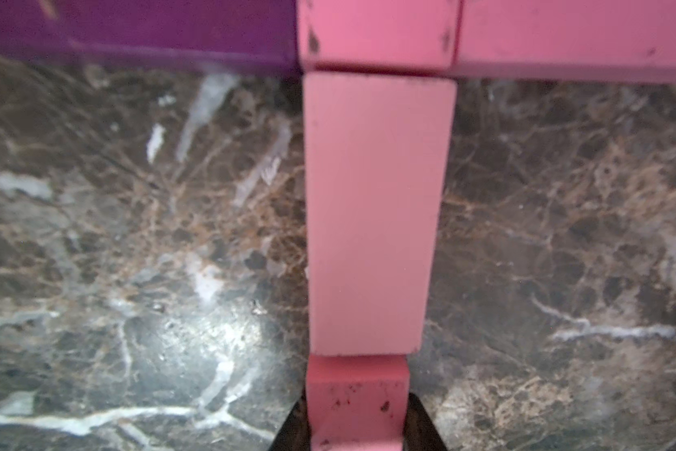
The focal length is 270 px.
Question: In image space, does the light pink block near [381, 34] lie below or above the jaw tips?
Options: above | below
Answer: above

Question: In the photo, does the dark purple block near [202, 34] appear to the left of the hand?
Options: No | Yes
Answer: Yes

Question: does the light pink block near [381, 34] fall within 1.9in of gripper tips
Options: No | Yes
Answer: No

